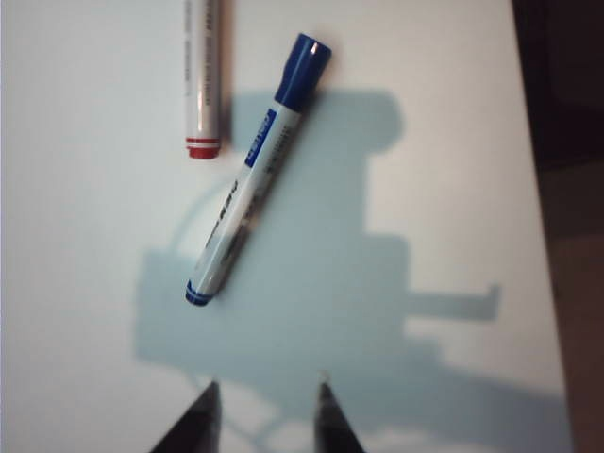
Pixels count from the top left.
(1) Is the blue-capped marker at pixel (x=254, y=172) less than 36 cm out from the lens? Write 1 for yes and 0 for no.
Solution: 1
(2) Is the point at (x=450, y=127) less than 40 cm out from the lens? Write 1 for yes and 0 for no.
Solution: 1
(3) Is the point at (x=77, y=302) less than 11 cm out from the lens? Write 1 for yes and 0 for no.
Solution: 0
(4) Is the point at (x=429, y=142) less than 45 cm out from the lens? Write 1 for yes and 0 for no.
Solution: 1
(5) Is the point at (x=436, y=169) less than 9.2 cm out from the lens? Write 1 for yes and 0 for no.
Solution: 0
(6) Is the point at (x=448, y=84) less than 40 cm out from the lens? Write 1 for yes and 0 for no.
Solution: 1
